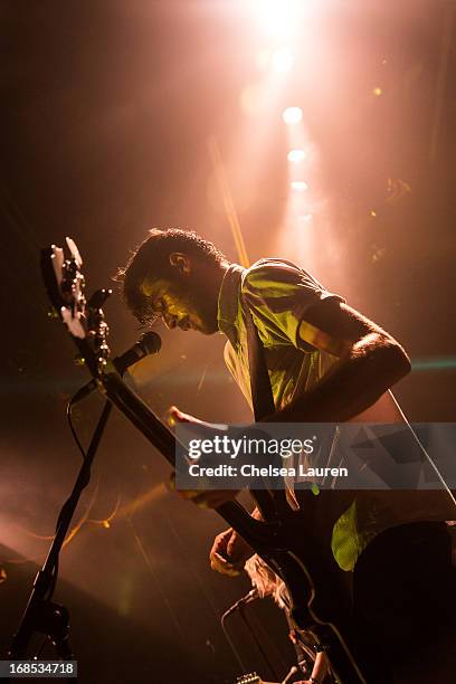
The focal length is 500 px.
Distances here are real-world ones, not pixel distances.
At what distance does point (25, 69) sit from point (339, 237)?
260cm

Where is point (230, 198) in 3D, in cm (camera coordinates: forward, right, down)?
(406, 2, -117)

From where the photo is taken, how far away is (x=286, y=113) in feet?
12.3

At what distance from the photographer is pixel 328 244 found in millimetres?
4207

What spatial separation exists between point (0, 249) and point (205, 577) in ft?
11.4

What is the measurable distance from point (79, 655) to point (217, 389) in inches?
103

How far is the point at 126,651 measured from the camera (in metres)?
4.49

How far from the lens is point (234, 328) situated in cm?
158

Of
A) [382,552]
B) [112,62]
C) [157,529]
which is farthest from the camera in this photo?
[157,529]

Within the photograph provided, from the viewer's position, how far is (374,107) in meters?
3.59

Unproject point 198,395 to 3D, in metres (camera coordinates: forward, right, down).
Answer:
(4.60, -0.27, 0.49)

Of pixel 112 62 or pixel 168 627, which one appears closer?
pixel 112 62

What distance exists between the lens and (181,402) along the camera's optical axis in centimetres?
459

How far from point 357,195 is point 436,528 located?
3284 mm

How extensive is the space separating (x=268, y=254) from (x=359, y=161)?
3.41 ft

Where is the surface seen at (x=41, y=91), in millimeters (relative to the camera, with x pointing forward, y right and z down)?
(3475, -1297, -1749)

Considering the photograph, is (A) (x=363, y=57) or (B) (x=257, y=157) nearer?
(A) (x=363, y=57)

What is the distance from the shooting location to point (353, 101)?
3.59 meters

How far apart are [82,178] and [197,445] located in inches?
141

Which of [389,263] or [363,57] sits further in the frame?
[389,263]

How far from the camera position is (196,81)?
3.49 m

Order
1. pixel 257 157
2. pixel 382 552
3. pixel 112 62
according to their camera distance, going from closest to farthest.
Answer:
pixel 382 552 → pixel 112 62 → pixel 257 157

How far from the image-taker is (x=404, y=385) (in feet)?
13.1
